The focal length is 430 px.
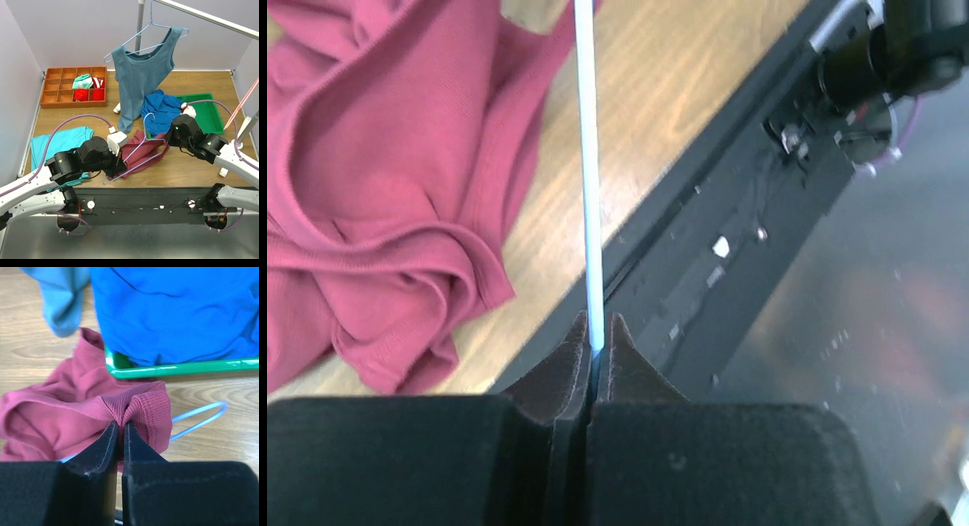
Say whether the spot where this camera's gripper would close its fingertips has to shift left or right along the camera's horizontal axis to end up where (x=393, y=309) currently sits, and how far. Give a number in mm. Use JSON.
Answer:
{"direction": "left", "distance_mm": 124}

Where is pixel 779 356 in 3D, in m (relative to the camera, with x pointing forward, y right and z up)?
(0.408, 0.151, -0.084)

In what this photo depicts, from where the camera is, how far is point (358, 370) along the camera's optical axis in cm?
23.2

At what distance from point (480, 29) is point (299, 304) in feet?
0.614

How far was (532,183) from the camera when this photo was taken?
0.318 m

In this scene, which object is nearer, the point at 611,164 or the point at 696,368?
the point at 611,164

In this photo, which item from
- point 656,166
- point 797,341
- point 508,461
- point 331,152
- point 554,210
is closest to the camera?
point 508,461

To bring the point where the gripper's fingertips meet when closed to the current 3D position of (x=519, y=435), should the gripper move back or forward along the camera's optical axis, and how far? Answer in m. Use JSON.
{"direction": "back", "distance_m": 0.107}

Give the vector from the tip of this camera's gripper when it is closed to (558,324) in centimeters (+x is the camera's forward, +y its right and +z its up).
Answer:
(18.2, -4.2, -2.5)

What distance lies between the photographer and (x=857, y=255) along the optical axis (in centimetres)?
45.0

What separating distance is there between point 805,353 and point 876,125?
0.261 metres

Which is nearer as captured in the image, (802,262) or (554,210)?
(554,210)

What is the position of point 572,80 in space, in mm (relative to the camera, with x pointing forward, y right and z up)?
(334, -38, 147)

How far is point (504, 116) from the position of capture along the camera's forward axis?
28.9cm

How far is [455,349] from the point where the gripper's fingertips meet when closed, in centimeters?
16.7

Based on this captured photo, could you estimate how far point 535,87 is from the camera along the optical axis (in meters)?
0.294

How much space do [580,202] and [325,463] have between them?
1.026 feet

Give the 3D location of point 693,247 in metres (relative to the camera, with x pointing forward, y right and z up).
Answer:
(0.376, 0.064, 0.019)

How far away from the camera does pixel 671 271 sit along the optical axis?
368mm

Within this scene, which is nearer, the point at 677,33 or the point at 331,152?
the point at 331,152

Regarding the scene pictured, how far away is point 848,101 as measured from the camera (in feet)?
1.348

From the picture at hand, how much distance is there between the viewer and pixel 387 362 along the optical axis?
0.758 ft

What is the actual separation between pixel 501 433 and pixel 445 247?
231 millimetres

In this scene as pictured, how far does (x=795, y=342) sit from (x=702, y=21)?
0.311m

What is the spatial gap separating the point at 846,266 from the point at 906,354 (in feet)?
0.443

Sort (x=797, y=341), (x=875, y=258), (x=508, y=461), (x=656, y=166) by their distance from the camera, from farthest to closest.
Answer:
(x=875, y=258) → (x=797, y=341) → (x=656, y=166) → (x=508, y=461)

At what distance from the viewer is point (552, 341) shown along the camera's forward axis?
1.078ft
